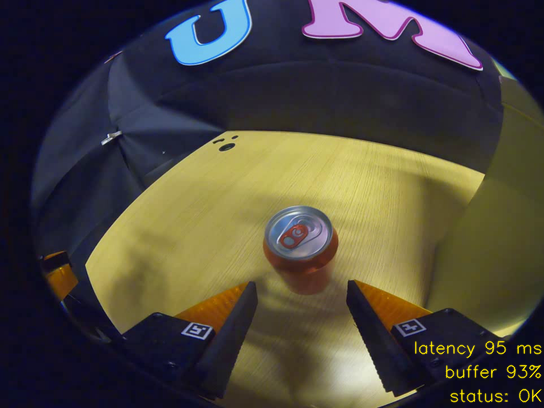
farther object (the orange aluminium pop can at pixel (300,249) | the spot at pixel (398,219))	spot at pixel (398,219)
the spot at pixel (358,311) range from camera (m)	0.093
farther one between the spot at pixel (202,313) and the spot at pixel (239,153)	spot at pixel (239,153)
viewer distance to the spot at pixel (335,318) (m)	0.159
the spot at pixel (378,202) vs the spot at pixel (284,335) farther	spot at pixel (378,202)
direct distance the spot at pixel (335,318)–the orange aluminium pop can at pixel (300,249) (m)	0.128
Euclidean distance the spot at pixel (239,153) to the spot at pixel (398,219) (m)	0.437
